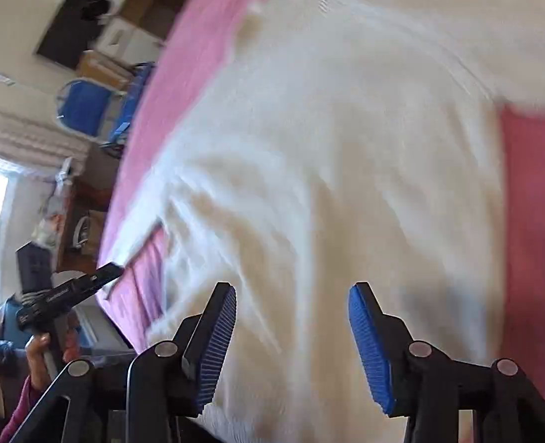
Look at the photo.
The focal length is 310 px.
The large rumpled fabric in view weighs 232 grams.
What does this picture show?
A gripper with two dark fingers with blue edges is held over a large piece of rumpled, pale beige fabric, with a hand holding a black device at the left and a blurry room behind.
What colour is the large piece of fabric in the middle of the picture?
Pale beige
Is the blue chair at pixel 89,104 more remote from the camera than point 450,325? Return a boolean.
true
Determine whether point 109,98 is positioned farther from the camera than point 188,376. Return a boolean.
true
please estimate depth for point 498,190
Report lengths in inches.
The camera is separated from point 498,190 by 6.2 inches.
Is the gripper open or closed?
The gripper is open.
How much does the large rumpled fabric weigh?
It weighs 232 grams.
